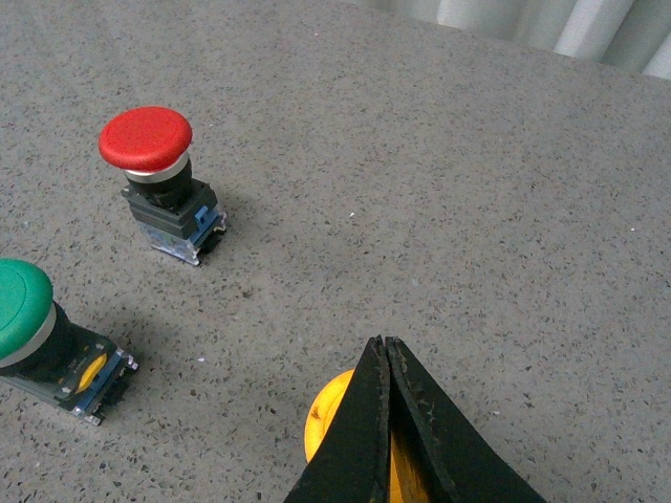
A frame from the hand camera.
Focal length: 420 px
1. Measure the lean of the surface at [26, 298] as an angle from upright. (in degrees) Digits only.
71
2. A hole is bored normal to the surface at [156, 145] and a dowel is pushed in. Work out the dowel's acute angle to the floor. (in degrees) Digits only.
85
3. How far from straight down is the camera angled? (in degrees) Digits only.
36
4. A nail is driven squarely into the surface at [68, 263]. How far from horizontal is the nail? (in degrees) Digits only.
90
